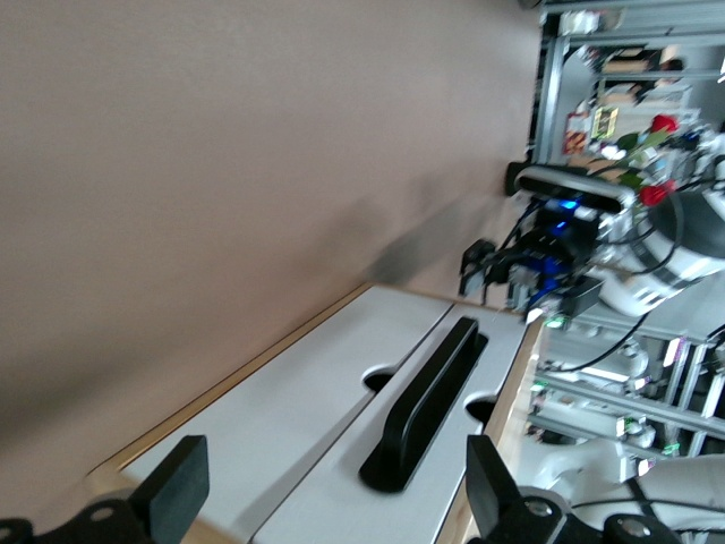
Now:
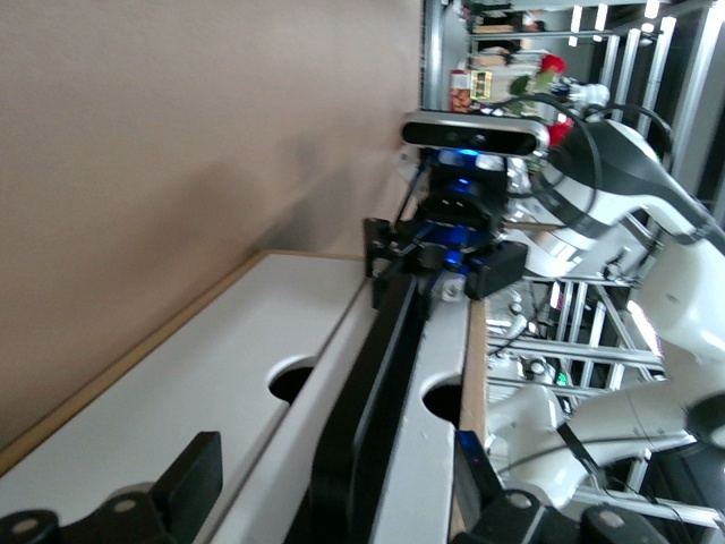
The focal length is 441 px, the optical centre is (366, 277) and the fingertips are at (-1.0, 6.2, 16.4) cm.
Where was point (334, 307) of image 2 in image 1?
[418, 332]
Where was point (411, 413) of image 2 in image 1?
[454, 413]
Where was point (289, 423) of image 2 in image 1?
[374, 403]
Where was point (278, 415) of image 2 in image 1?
[368, 397]
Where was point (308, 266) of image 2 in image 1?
[403, 298]
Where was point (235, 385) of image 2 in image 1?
[340, 375]
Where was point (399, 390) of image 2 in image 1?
[449, 396]
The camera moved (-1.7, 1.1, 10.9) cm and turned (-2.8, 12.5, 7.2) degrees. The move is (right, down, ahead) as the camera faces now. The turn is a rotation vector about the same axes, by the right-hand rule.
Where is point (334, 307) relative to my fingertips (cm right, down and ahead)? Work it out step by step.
Same point in image 1: (418, 332)
Lens distortion: small
With the camera's turn undone = (418, 332) rotated by (2.8, -12.5, -7.2) degrees = (327, 309)
Disparity in x = 327 - 334 = -7 px, too small to triangulate
Estimated depth ~ 30.7 cm
Right of the camera = (x - centre x) * depth / focal length = (334 - 366) * 30.7 / 441 = -2.2 cm
Down from the camera = (y - centre y) * depth / focal length = (307 - 277) * 30.7 / 441 = 2.1 cm
Offset = (right, down, depth) - fingertips = (-2.2, 2.1, 30.7) - (-1.0, 6.2, 16.4) = (-1.2, -4.1, 14.3) cm
Would the fingertips close on that exact spot? no
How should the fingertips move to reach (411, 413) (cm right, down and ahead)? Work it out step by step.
Same point in image 1: (454, 413)
Lens distortion: small
With the camera's turn undone = (454, 413) rotated by (2.8, -12.5, -7.2) degrees = (371, 381)
Disparity in x = 371 - 411 = -40 px
Pixels from centre = 371 - 366 = 5 px
Depth = (focal length * move right - pixels from centre * move ahead) / disparity = (441 * (-1.7) - 5 * 10.9) / (-40) = (-749.7 - 54.5) / (-40) = -804.2 / (-40) = 20.1 cm
Right of the camera = (x - centre x) * depth / focal length = (411 - 366) * 20.1 / 441 = 2.1 cm
Down from the camera = (y - centre y) * depth / focal length = (413 - 277) * 20.1 / 441 = 6.2 cm
Offset = (right, down, depth) - fingertips = (2.1, 6.2, 20.1) - (-1.0, 6.2, 16.4) = (3.1, 0.0, 3.7) cm
Would the fingertips close on that exact spot? no
